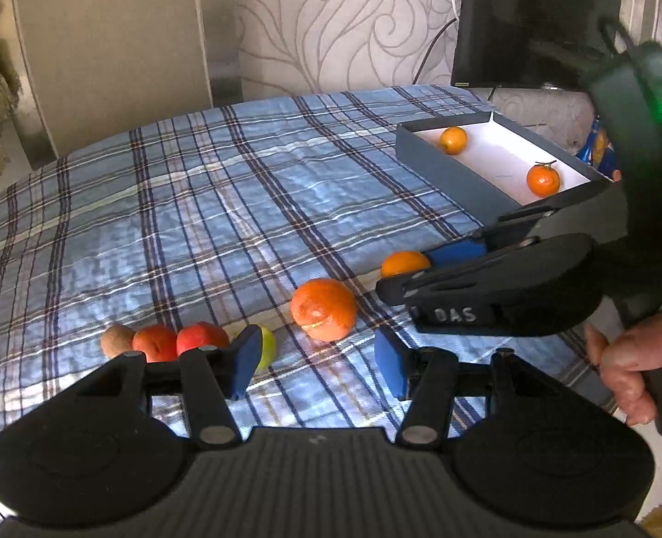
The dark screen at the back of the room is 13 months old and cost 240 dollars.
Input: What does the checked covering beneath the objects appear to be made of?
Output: Woven fabric
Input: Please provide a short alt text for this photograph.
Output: Black gripper jaws with blue pads are held over a blue checked cloth with fruit and an open grey box on it.
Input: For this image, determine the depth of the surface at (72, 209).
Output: roughly 11.9 inches
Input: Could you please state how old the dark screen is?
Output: The dark screen is 13 months old.
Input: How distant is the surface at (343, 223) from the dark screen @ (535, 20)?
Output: roughly 32.6 inches
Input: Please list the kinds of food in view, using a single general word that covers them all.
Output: Fruit
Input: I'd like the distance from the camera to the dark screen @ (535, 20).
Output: roughly 22.7 inches
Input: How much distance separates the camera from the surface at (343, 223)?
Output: roughly 11.2 inches
